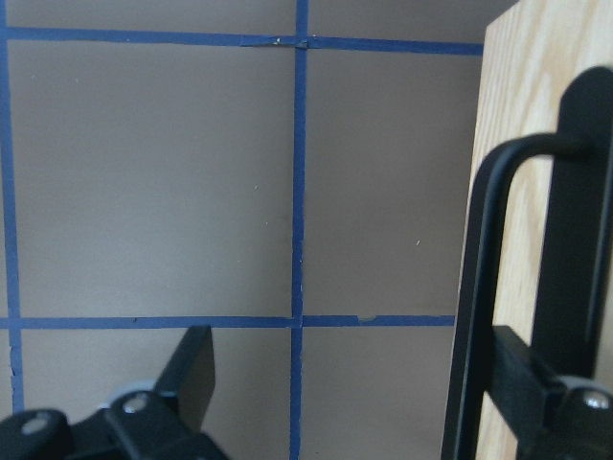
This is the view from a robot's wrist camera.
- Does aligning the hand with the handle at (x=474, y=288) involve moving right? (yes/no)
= yes
